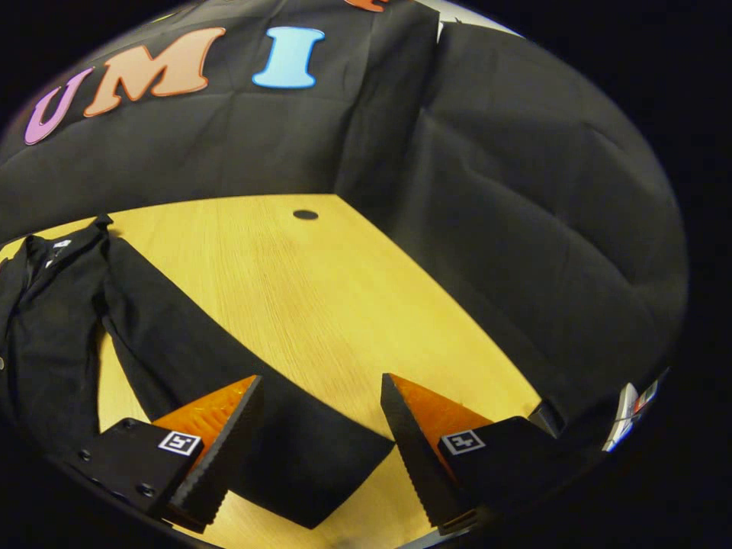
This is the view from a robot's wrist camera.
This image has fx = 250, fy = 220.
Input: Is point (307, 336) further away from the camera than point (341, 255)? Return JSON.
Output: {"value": false}
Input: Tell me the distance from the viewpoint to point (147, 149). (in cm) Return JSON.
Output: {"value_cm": 36.5}
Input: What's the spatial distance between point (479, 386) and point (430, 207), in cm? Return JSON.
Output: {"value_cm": 65.9}
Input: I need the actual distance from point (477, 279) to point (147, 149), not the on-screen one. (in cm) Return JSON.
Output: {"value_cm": 101.1}
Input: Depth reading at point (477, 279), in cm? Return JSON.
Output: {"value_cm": 73.5}
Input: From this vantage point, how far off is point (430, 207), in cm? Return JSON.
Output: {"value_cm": 78.3}
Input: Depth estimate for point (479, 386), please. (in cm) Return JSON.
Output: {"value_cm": 26.3}
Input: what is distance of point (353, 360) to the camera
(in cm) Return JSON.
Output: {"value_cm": 25.1}
